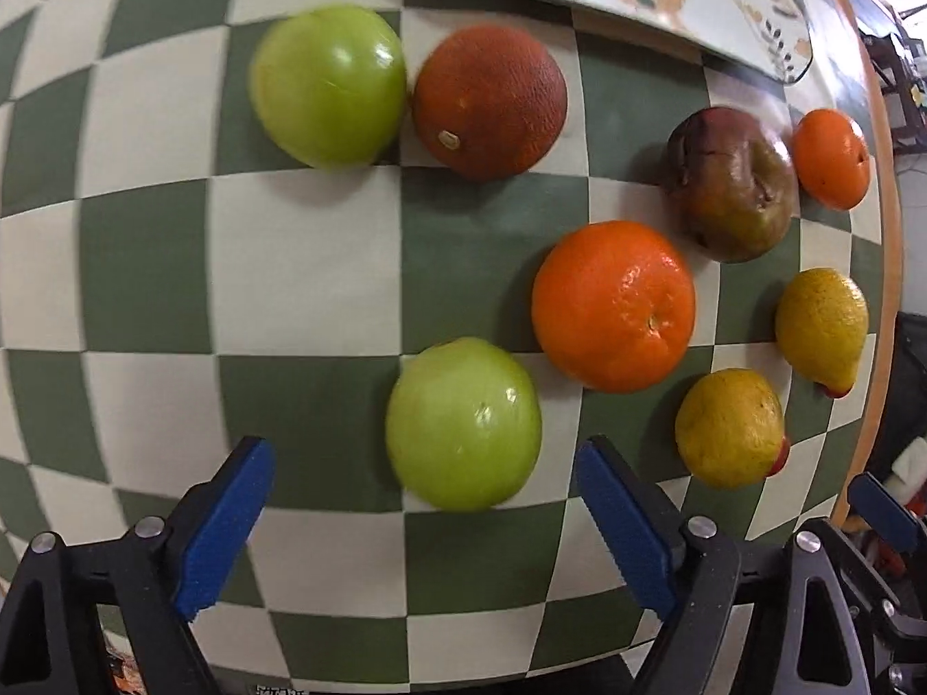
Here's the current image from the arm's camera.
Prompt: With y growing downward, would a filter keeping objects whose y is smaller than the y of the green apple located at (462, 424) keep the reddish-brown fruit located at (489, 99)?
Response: Yes.

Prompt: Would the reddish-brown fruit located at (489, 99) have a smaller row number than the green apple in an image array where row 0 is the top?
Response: Yes.

